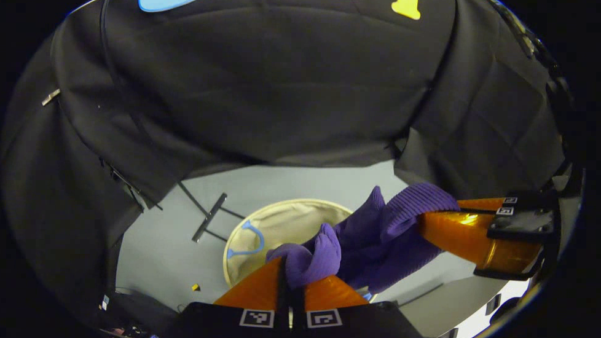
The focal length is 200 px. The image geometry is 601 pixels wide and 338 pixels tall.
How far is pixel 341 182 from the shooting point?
43.17 inches

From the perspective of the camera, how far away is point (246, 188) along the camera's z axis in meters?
1.036

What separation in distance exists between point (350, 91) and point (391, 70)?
17.4 cm

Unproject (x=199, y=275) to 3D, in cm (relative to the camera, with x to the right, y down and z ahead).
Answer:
(-46.6, 57.2, 70.8)

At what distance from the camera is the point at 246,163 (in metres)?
1.012

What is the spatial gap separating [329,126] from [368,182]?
1.721 feet

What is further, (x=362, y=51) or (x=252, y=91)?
(x=252, y=91)

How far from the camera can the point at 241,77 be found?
0.580m

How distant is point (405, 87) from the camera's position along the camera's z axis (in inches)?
23.69

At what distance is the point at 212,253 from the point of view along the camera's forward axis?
797 millimetres

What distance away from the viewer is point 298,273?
0.372 ft

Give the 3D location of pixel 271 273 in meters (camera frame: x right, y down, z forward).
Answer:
(-0.018, 0.079, 0.113)

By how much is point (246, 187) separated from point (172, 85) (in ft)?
2.305

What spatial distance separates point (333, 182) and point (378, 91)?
24.88 inches

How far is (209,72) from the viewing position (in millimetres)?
543

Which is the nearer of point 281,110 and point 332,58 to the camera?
point 332,58

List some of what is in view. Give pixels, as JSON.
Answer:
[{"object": "round laundry hamper", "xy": [273, 227]}, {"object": "purple ribbed-knit garment", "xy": [383, 239]}]
